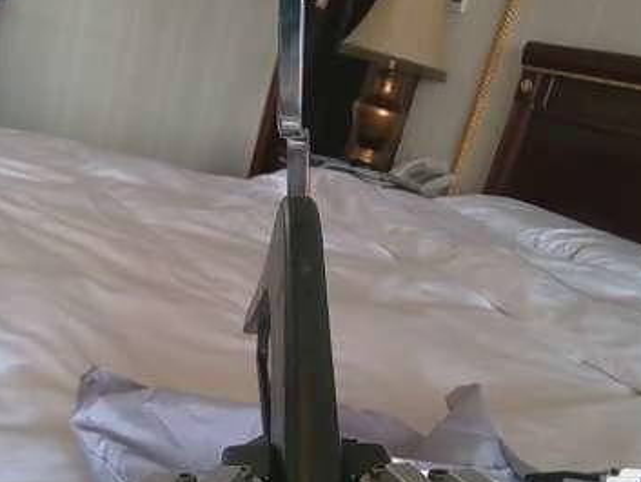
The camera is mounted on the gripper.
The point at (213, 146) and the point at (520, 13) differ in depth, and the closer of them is the point at (520, 13).
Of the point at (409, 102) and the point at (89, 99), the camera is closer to the point at (409, 102).
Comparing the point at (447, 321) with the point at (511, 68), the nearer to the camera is the point at (447, 321).
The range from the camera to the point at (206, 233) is 1.2 metres.
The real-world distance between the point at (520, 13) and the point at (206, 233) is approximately 2.0 metres.
